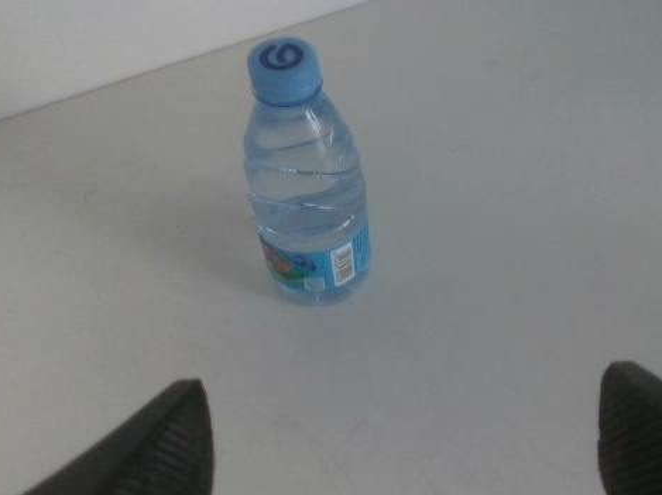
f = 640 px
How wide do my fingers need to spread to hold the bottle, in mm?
It measures about 59 millimeters.
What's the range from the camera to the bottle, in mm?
Roughly 308 millimeters.
